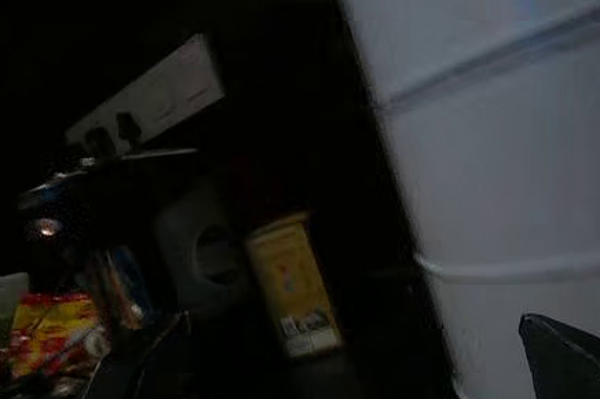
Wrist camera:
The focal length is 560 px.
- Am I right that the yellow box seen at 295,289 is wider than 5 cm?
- yes
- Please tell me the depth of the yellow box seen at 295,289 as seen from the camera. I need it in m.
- It's roughly 0.604 m from the lens.
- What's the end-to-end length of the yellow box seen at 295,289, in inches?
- Estimated 5.9 in.
